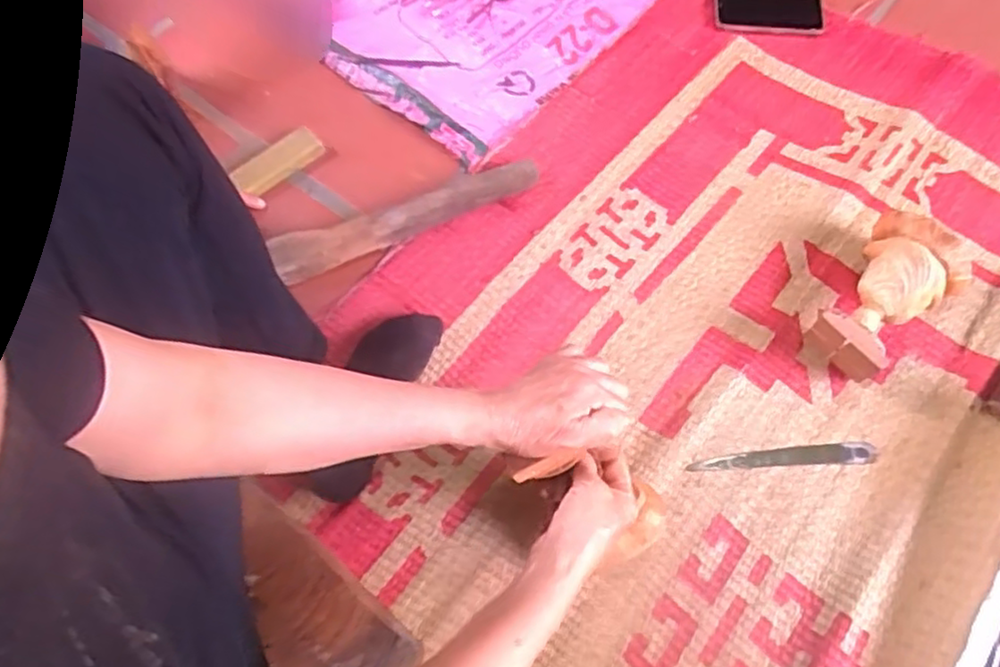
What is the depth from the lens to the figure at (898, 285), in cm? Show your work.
Edge pixels: (937, 223), (843, 374)
True size across the line of sight ≈ 19.4 cm
Apparent size = √((937 - 843)² + (374 - 223)²) = 178 px
Focal length ≈ 680 px
Distance = focal length · true size / apparent size = 680 · 19.4 / 178 = 74.1 cm
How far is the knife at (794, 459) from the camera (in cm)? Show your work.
Edge pixels: (689, 464), (876, 455)
True size across the line of sight ≈ 19.7 cm
Apparent size = √((876 - 689)² + (464 - 455)²) = 187 px
Distance = focal length · true size / apparent size = 680 · 19.7 / 187 = 71.6 cm
